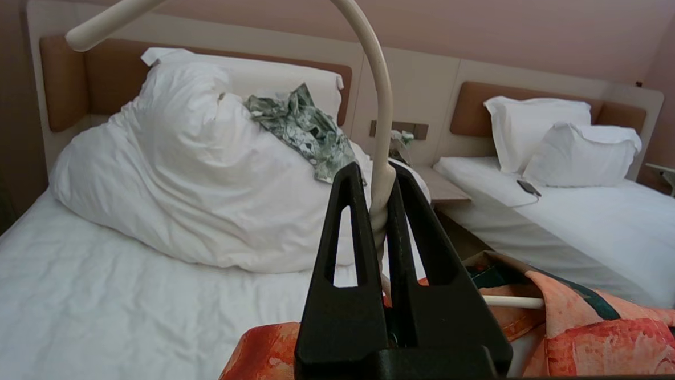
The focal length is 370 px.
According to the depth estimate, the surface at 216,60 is 1.3 m from the camera.
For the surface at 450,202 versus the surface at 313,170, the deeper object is the surface at 450,202.
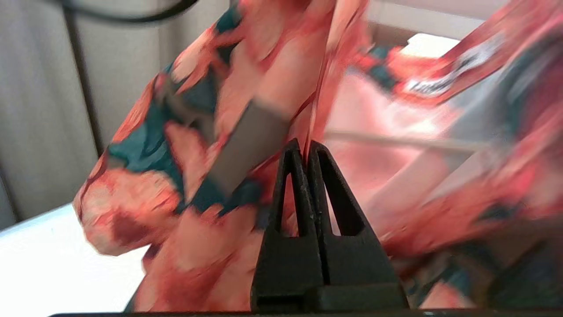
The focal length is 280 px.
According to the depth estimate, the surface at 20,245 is 0.5 m from the camera.
